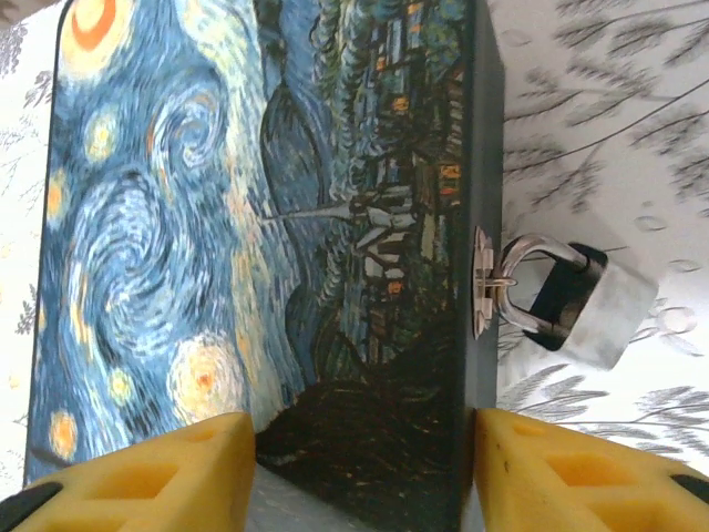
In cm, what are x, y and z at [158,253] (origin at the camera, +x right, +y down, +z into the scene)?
(-5.1, -0.3, 11.1)

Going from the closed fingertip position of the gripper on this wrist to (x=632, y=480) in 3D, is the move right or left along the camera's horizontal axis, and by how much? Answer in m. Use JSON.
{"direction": "right", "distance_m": 0.039}

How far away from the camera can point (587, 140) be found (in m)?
0.137

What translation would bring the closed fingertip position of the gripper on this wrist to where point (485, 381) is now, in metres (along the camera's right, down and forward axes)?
(0.032, -0.006, 0.018)

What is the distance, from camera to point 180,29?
0.113m

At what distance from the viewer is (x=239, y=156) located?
0.102 meters

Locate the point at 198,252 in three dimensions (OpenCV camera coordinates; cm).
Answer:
(-3.9, -0.3, 10.5)

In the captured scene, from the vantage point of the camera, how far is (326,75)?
9.4cm

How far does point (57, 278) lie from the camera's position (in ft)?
0.425

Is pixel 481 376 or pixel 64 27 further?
pixel 64 27

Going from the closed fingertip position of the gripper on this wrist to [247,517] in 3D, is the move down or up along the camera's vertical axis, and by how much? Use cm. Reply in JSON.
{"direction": "down", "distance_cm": 1.9}

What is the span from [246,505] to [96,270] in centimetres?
7.8

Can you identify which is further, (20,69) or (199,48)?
(20,69)

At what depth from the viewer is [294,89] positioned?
0.317 ft

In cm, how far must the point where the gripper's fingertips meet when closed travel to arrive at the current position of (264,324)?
3.2

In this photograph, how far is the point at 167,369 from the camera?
0.108m

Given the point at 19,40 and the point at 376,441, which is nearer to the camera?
the point at 376,441

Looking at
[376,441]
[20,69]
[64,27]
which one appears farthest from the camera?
[20,69]

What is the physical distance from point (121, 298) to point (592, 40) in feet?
0.537

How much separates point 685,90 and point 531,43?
0.160ft

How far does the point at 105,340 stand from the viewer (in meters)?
0.119

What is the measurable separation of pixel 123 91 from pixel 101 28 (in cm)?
2.4

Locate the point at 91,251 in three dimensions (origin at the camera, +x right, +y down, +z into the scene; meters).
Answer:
(-0.077, -0.004, 0.123)

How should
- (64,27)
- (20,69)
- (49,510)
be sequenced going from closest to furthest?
(49,510)
(64,27)
(20,69)

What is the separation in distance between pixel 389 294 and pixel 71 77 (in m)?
0.123

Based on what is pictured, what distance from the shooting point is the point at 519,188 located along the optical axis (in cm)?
14.5

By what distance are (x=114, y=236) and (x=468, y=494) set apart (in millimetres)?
109
